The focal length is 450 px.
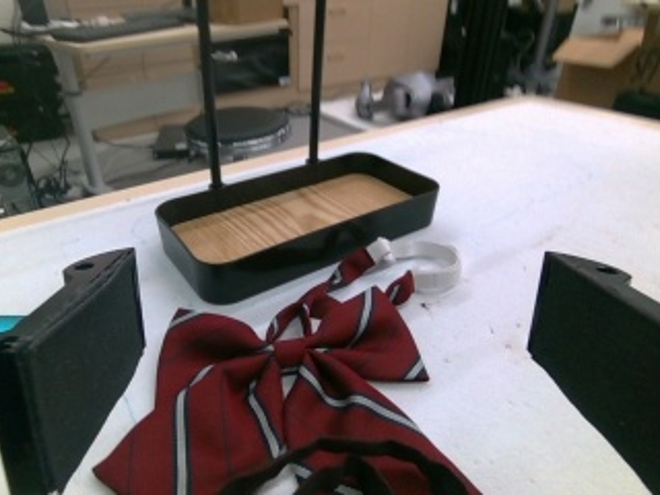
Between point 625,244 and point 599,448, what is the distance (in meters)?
0.197

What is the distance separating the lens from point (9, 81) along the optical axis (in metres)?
2.115

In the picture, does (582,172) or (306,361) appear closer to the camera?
(306,361)

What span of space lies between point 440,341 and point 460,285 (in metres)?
0.057

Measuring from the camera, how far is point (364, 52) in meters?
3.185

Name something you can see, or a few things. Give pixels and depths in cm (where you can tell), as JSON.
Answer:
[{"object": "dark red striped bow tie", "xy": [298, 397]}, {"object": "white neck band", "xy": [425, 262]}, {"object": "black tray", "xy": [298, 221], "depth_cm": 33.8}]

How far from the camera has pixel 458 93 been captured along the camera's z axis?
154.2 cm

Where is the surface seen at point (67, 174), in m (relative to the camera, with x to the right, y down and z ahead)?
(-1.140, -0.318, 1.842)

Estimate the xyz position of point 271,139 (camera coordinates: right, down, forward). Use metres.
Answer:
(-0.166, -0.302, 1.242)

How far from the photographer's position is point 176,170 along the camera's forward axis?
2028mm

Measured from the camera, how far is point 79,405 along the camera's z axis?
0.067m

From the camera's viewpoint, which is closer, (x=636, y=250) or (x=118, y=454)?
(x=118, y=454)

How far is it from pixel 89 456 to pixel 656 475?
0.629ft

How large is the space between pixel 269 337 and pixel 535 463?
0.130m

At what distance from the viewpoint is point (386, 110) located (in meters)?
2.552

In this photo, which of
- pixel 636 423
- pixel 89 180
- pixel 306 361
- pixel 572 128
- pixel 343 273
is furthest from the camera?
pixel 89 180

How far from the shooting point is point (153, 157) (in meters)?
2.157

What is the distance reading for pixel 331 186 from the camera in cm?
39.0
